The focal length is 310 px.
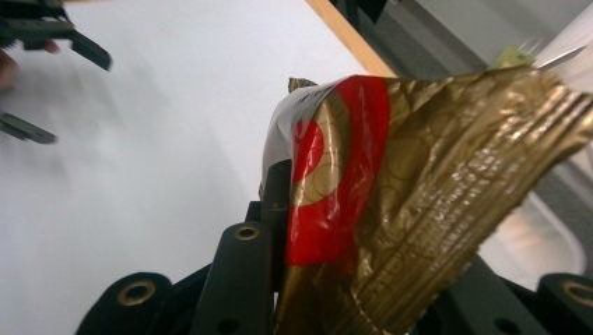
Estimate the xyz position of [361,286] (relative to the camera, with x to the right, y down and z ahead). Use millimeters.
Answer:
(13, 25, 62)

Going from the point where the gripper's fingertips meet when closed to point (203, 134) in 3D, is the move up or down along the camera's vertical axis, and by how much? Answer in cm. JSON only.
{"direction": "up", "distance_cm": 4.5}

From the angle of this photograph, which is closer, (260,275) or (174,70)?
(260,275)

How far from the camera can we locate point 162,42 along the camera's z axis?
1.371 feet

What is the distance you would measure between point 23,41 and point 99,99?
91mm

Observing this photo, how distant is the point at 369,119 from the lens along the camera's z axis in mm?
68

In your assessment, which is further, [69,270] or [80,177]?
[80,177]

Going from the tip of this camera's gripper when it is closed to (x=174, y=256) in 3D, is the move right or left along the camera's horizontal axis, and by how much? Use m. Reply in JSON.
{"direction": "left", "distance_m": 0.125}

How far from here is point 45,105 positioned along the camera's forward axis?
343 mm

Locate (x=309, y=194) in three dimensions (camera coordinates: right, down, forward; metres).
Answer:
(0.003, 0.007, 0.072)

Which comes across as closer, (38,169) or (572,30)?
(38,169)

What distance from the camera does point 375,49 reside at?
1478mm

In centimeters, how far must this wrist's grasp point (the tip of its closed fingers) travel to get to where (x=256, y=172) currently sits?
24.1

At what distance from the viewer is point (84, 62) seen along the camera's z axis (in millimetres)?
380

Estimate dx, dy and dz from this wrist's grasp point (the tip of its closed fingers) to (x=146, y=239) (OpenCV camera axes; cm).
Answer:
(-15.4, 6.4, 18.1)

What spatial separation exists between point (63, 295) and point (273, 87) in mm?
317

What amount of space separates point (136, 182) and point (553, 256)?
0.425m

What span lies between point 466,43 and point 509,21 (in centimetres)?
19.9

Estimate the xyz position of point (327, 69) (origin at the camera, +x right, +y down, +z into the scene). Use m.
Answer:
(0.047, -0.145, 0.449)

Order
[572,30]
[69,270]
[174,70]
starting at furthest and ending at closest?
[572,30] > [174,70] > [69,270]

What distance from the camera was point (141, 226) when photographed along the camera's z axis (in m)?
0.298

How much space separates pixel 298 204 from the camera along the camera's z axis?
7.2 cm

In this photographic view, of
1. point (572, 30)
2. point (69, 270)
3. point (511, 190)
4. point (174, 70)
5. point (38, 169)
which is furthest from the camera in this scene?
point (572, 30)

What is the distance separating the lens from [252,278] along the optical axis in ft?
0.203

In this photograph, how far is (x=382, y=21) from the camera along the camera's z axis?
62.61 inches

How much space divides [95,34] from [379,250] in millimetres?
487

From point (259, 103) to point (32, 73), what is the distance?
0.270 metres
